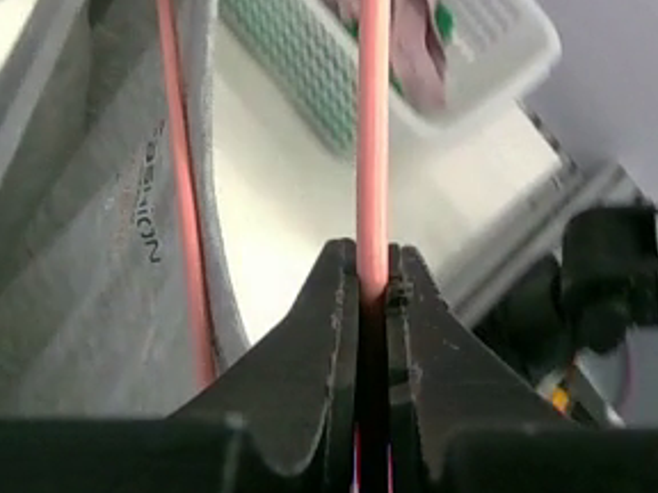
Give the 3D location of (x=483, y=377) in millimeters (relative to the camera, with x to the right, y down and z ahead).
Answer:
(15, 12, 87)

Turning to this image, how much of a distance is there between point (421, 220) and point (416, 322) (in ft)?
2.038

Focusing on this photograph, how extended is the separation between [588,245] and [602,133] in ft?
1.184

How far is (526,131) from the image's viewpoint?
0.867 meters

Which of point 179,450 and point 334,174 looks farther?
point 334,174

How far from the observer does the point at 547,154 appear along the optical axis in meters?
0.873

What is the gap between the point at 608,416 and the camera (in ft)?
2.341

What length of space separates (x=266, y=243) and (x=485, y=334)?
189 mm

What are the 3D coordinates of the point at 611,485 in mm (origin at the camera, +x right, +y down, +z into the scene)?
(10, 9, 33)

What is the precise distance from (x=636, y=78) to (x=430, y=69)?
0.937 feet

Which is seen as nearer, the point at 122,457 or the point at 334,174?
the point at 122,457

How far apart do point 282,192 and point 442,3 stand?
268 mm

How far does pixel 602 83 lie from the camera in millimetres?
905

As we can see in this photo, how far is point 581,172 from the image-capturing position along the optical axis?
90.8 centimetres

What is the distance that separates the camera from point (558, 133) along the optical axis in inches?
37.75

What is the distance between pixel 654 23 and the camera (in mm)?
844

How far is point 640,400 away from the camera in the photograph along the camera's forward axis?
2.528 feet

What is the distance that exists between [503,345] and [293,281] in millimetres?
176

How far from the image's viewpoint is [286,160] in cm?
66.1

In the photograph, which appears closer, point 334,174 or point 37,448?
point 37,448

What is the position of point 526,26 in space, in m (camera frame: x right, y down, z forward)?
(0.177, -0.197, 0.774)
